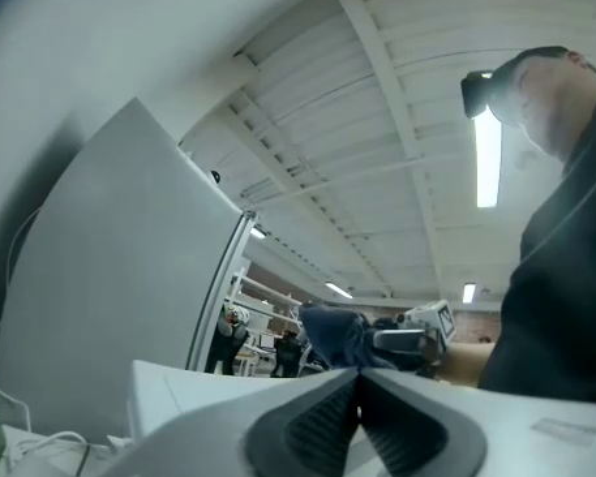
How far is pixel [256, 336] to pixel [510, 173]?
1. 217 cm 2. 824 cm 3. 423 cm
Answer: 3
For my depth test, please say which of pixel [451, 258] and pixel [510, 173] is the farther object.
1. pixel [451, 258] 2. pixel [510, 173]
Answer: 1
Find the distance between pixel [377, 342] and the camera.
1. 76 cm 2. 20 cm 3. 39 cm
Answer: 2
how far between pixel [423, 288] and pixel [377, 342]
1. 925 cm 2. 441 cm 3. 210 cm 4. 1940 cm
Answer: 2
I need to know if pixel [304, 140] is closer than 500 cm to the camera.
1. No 2. Yes
Answer: 2
Who is nearer to the camera, pixel [372, 336] or pixel [256, 336]?
1. pixel [256, 336] 2. pixel [372, 336]
Answer: 2
Tell me the distance from the viewpoint to pixel [423, 288].
1. 362 cm 2. 193 cm
Answer: 1
